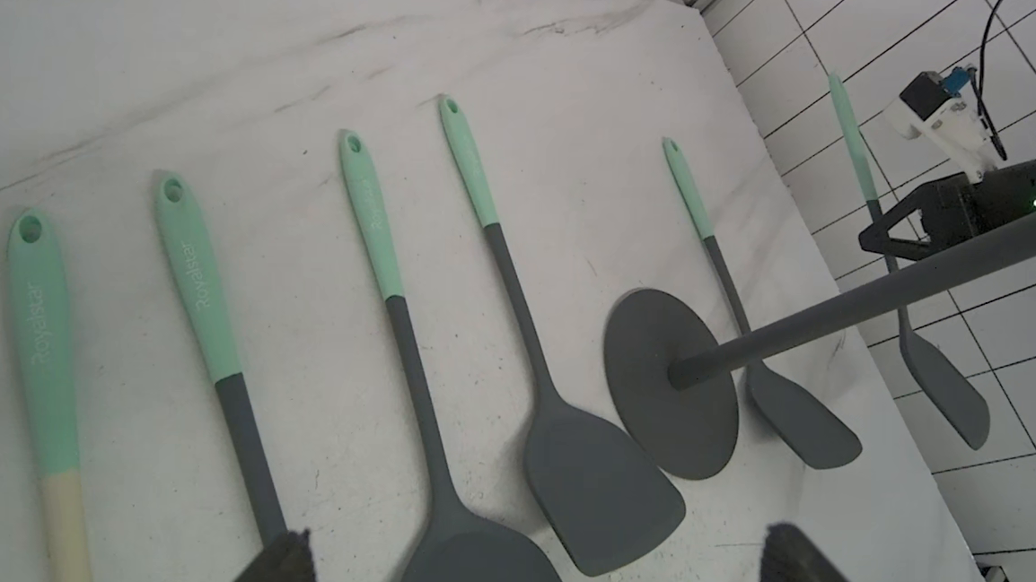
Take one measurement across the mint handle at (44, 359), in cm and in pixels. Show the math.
Physical span: about 10.8 cm
Edge pixels: (31, 210), (54, 473)
Span in pixels = sqrt((54 - 31)^2 + (473 - 210)^2) = 264 px
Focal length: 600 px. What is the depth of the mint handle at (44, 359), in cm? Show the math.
Depth = focal length * physical span / span in pixels = 600 * 10.8 / 264 = 24.5 cm
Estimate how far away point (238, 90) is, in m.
0.364
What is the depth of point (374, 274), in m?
0.365
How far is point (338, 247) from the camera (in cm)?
35.9
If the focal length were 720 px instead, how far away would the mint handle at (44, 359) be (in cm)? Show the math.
Depth = focal length * physical span / span in pixels = 720 * 10.8 / 264 = 29.5 cm
